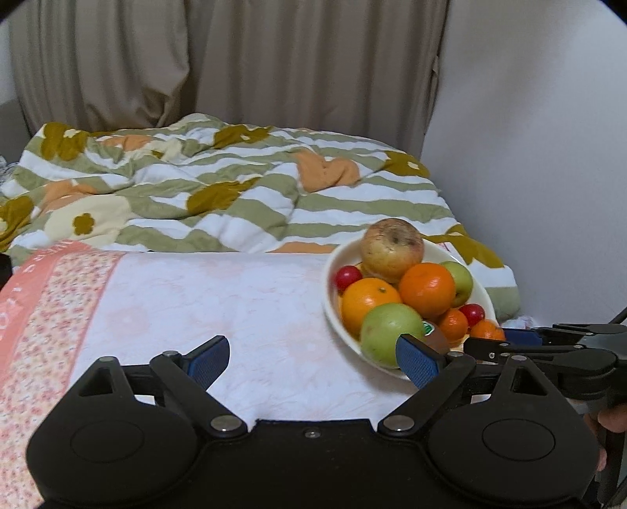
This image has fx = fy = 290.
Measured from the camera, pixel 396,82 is 44 in away.
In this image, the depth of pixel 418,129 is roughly 47 in.
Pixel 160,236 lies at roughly 24 in from the camera.
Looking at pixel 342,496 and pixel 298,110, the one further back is pixel 298,110.
